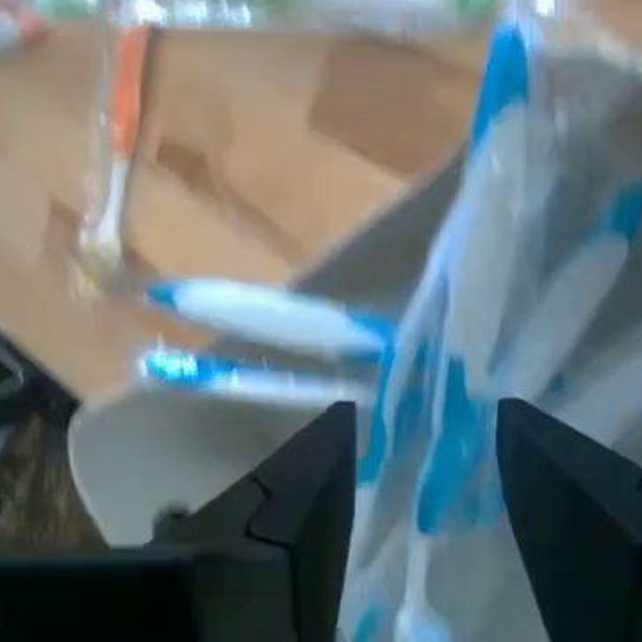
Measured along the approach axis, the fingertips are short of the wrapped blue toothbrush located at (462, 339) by 0.03 m.
